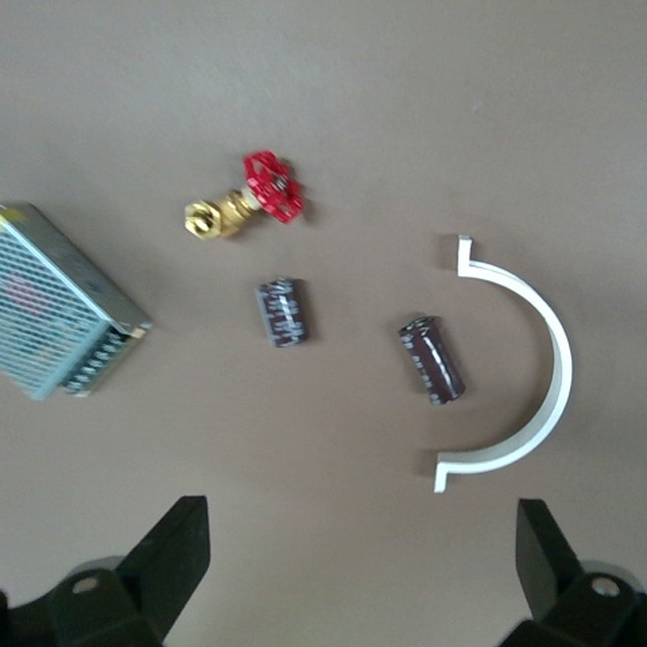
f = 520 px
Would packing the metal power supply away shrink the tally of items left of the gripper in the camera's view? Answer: yes
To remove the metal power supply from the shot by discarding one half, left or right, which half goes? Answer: left
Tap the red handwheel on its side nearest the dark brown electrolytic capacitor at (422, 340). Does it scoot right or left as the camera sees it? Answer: left
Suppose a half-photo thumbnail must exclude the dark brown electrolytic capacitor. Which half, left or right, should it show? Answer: left
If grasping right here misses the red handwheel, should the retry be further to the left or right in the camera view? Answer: left
